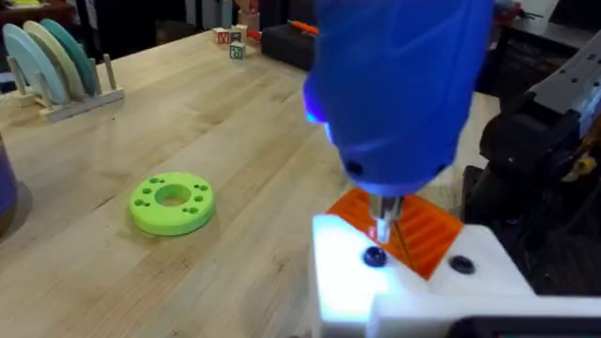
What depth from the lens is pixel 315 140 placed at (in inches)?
21.78

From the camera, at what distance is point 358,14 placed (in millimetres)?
80

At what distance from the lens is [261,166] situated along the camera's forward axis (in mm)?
476

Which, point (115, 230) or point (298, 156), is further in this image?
point (298, 156)

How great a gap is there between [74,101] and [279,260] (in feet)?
1.345

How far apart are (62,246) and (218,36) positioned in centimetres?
67.5

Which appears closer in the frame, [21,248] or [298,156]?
[21,248]

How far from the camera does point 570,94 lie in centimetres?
33.4

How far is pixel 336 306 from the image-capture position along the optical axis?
9.4 cm

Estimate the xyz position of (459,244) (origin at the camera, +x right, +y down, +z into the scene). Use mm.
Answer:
(56, 25, 118)

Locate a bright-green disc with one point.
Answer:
(171,201)

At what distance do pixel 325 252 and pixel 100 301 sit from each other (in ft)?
0.860

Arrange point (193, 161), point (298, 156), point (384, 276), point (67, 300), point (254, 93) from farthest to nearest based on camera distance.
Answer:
point (254, 93) → point (298, 156) → point (193, 161) → point (67, 300) → point (384, 276)

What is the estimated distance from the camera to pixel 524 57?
1640 millimetres

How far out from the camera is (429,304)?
84mm

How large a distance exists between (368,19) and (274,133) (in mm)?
477

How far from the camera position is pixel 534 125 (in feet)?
1.120

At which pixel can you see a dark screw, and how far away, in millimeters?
[375,255], 111 millimeters

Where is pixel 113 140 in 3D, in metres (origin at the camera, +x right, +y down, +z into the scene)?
(-0.258, -0.045, 0.478)
